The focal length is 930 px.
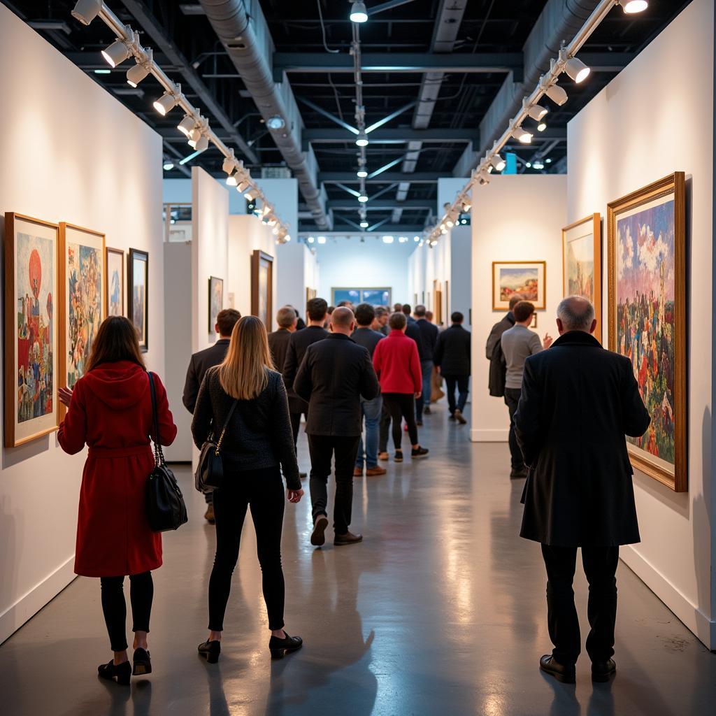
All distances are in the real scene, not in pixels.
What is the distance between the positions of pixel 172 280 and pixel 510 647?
6244 mm

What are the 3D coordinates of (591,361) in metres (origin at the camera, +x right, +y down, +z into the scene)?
(1.01, 0.01, 4.04)

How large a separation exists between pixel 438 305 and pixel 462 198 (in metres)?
5.91

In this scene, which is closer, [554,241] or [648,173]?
[648,173]

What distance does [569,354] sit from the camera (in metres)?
4.07

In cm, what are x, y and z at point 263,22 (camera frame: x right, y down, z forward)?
(-109, -389, 1077)

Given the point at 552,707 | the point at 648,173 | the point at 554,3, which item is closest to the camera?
the point at 552,707

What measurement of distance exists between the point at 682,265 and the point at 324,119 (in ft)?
47.3

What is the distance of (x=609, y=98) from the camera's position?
21.8 ft

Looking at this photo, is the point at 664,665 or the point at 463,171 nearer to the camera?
the point at 664,665

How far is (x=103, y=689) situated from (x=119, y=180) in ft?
13.8

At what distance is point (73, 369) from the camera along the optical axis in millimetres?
5777

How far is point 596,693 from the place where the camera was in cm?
398

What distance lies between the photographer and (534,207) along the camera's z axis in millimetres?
11695

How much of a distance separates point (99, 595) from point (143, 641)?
1356mm

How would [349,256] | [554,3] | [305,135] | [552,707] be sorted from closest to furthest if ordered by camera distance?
[552,707] < [554,3] < [305,135] < [349,256]

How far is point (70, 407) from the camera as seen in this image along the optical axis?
3990 mm

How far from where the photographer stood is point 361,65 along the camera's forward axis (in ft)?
39.0

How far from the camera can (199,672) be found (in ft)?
13.8

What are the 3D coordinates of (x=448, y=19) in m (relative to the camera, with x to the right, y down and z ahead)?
(1.05, -3.91, 10.78)

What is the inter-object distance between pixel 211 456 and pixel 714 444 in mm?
2367

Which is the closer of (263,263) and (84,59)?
(84,59)

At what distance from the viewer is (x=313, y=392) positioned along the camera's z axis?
20.8 feet
